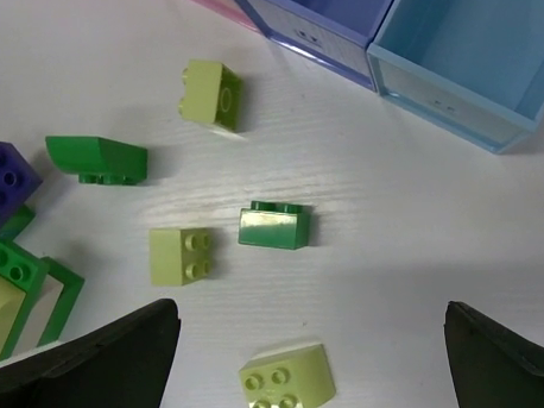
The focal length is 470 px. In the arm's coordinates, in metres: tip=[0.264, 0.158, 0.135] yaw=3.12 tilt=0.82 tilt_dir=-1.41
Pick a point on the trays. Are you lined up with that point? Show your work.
Trays: pixel (448, 95)
Going straight down, the gripper lands at: (361, 271)
Gap right in the picture ≈ 0.045 m
Gap up in the picture ≈ 0.081 m
Picture right, in the arm's axes = (cos(yaw), sin(yaw)) = (cos(3.12), sin(3.12)) = (-1.000, 0.022)
Picture up, in the arm's axes = (-sin(yaw), cos(yaw)) = (-0.022, -1.000)
Move = gap right · picture right + gap up · picture up = 0.045 · (-1.000, 0.022) + 0.081 · (-0.022, -1.000) = (-0.047, -0.080) m
Target = tip + move = (0.264, 0.158) + (-0.047, -0.080) = (0.217, 0.078) m
Length of the move = √((-0.047)² + (-0.080)²) = 0.093 m
Lined up (within 0.02 m)? 0.093 ≥ 0.02, so no
